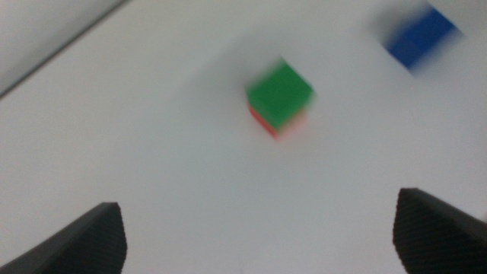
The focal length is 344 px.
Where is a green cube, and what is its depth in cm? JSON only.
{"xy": [281, 91], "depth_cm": 33.9}
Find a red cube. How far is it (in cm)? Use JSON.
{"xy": [272, 125], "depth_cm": 37.7}
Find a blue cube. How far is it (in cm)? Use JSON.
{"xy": [421, 37], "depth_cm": 39.1}
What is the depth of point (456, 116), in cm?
41.5
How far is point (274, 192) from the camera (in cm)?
41.5
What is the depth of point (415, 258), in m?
0.106
